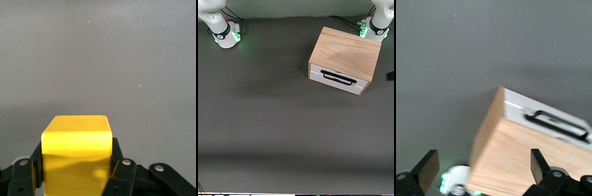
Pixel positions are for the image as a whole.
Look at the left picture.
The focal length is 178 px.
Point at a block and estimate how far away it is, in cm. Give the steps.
Position in the image: (76, 145)
Edges: (42, 155), (111, 155)
Apparent size = 111 - 42 = 69 px
True size ≈ 4.7 cm
Distance = focal length × true size / apparent size = 178 × 4.7 / 69 = 12.1 cm
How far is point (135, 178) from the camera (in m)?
0.10
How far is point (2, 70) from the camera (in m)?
0.53
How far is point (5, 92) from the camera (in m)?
0.54
